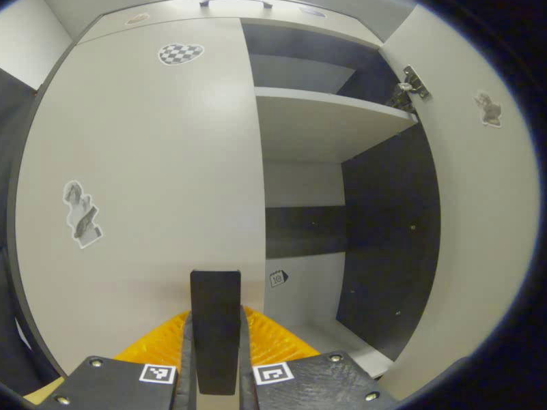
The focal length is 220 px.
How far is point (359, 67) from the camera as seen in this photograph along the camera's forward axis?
0.312 meters

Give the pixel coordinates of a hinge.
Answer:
(410, 87)

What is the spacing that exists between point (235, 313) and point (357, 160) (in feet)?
1.317

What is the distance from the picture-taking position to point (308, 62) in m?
0.312

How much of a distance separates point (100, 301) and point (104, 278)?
0.083 feet

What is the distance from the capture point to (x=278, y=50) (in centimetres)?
27.3

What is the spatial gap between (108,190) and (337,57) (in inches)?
16.12

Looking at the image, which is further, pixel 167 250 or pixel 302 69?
pixel 302 69

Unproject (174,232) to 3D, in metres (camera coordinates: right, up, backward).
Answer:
(-0.067, -0.022, -0.137)

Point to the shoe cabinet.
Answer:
(222,12)

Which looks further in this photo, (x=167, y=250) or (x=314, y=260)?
(x=314, y=260)

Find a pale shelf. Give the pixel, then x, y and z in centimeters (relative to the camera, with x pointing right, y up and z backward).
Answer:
[324,125], at (7.4, 11.8, -27.0)

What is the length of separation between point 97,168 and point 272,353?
0.603 feet

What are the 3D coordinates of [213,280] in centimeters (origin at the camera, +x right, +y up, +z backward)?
(-3.2, -4.8, -11.2)

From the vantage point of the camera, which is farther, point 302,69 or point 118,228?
point 302,69

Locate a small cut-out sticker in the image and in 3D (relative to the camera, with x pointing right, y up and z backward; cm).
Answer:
(82, 215), at (-14.5, -1.0, -12.0)

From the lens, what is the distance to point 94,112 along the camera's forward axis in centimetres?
12.7

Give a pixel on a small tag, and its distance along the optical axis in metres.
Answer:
(278, 278), 0.436 metres

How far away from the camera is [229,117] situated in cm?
15.3

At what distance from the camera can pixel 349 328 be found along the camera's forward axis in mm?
414

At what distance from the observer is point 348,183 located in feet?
1.513

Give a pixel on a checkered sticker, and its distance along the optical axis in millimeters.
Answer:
[180,54], 150 millimeters

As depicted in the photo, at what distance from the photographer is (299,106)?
8.62 inches
